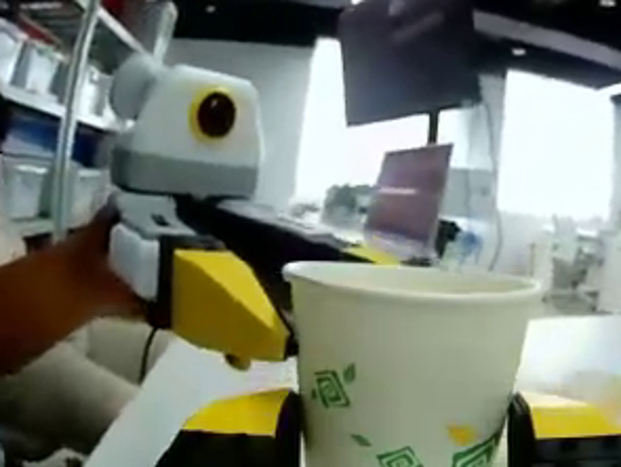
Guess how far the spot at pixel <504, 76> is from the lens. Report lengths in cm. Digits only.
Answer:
468
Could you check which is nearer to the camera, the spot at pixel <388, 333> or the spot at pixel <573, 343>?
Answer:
spot at pixel <388, 333>
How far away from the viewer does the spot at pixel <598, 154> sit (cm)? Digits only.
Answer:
466
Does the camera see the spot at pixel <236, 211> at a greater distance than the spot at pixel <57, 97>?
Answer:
No
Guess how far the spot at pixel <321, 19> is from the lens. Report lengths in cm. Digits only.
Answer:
425
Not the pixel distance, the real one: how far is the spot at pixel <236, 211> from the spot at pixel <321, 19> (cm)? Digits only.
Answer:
458
